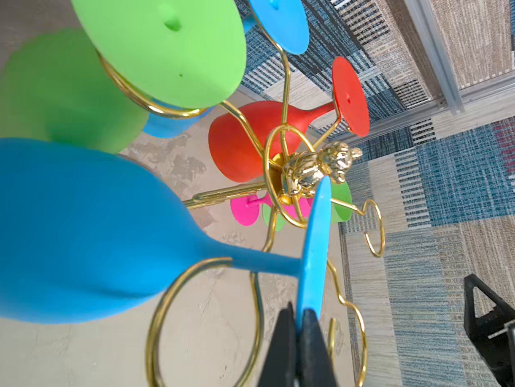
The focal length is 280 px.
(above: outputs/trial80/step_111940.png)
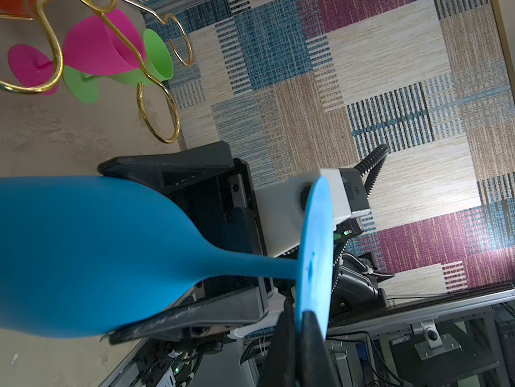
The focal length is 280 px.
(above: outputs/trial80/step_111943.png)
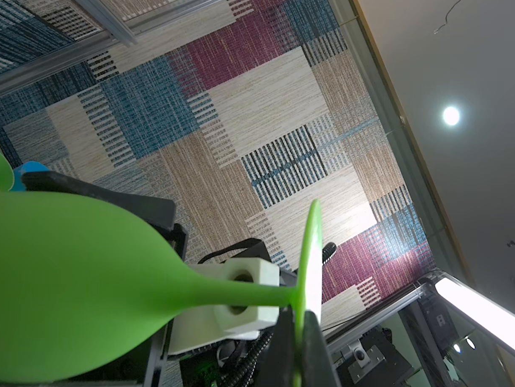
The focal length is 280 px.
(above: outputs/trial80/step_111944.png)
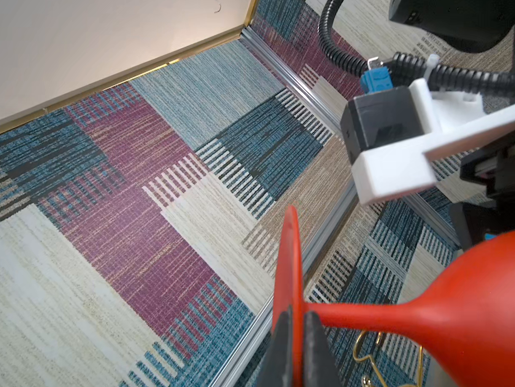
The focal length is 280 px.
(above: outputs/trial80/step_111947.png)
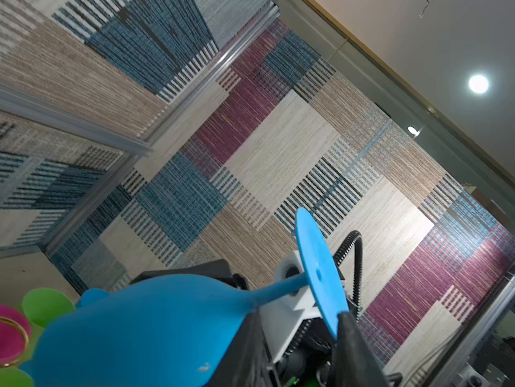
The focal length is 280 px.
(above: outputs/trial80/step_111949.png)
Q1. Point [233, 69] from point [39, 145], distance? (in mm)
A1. 509mm

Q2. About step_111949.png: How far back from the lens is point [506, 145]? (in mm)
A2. 1907mm

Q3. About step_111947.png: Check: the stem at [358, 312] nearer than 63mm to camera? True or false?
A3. False

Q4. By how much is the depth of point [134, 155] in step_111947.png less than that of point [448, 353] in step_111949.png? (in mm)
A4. 107mm

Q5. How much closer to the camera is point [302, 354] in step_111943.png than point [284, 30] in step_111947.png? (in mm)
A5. 742mm

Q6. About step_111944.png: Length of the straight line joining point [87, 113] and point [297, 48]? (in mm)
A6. 604mm

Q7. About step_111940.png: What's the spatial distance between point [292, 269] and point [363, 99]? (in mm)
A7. 237mm

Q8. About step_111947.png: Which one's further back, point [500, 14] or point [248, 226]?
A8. Point [248, 226]

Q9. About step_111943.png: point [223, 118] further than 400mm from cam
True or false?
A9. True

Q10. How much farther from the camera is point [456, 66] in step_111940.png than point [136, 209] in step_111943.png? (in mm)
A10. 429mm

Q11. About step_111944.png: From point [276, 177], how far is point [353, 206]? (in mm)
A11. 252mm

